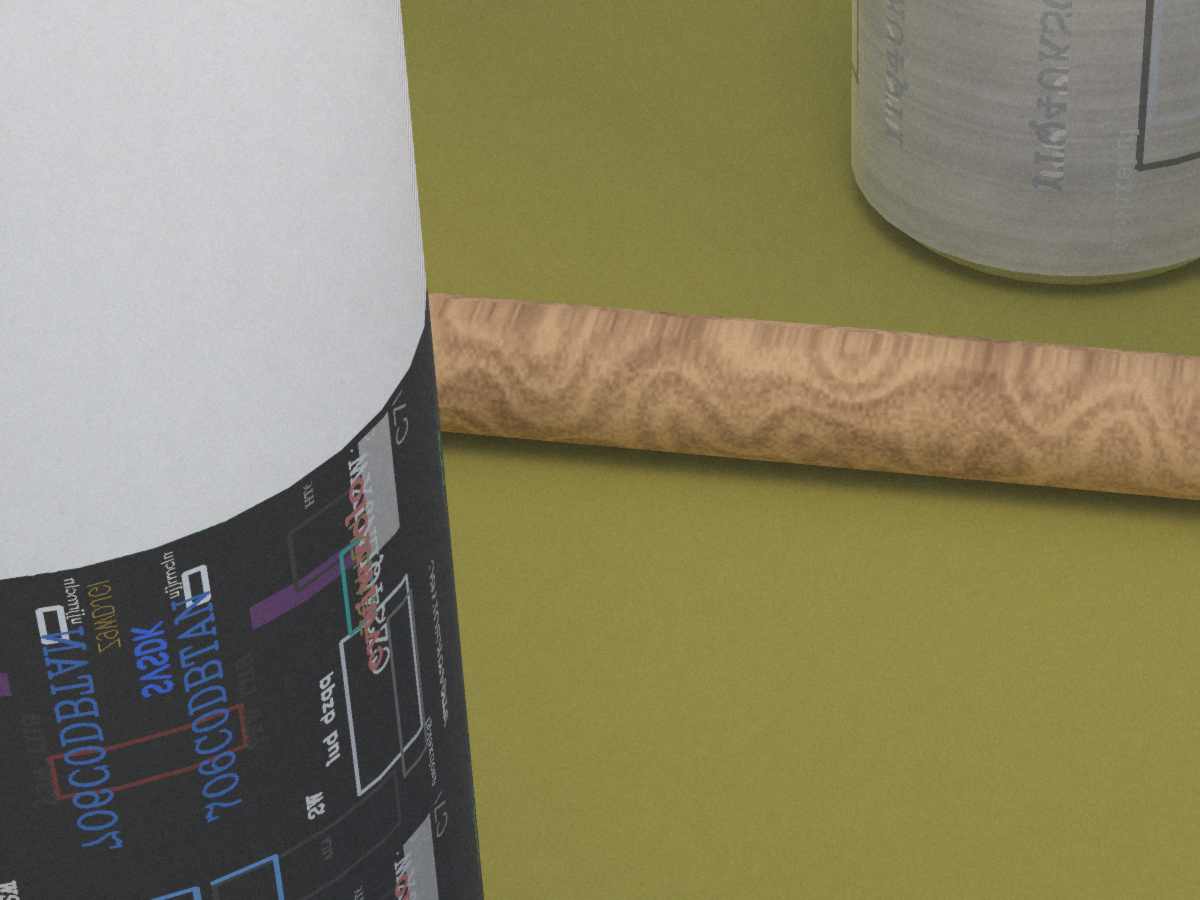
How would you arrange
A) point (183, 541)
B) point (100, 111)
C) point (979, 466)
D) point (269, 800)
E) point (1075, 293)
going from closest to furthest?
point (100, 111), point (183, 541), point (269, 800), point (979, 466), point (1075, 293)

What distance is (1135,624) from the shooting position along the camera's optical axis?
53.4 cm

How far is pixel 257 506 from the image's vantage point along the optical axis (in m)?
0.32

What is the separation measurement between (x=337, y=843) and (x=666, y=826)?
6.20 inches

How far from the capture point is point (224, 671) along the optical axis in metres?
0.33

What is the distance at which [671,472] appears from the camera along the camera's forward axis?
573mm

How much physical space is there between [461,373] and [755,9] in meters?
0.17

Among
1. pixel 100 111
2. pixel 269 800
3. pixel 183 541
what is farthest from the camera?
pixel 269 800

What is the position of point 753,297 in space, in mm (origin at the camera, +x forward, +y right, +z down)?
(616, 30, -29)

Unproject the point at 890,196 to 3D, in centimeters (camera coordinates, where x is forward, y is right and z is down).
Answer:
(62.0, 5.7, -4.9)

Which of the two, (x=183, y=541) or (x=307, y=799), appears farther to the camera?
(x=307, y=799)

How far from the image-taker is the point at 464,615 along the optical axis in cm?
54.3

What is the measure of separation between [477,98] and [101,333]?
391 millimetres

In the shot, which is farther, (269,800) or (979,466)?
(979,466)

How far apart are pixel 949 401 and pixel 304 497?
24.7 cm

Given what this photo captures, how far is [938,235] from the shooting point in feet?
2.01

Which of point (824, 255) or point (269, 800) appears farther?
point (824, 255)

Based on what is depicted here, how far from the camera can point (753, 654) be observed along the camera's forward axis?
53.2 cm

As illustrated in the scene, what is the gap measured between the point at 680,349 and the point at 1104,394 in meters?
0.07

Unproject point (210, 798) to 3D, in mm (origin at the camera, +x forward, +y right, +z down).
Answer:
(333, -41, 36)

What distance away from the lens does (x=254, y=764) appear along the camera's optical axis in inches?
13.13

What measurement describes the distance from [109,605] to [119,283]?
0.121 feet

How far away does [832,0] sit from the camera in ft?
2.32
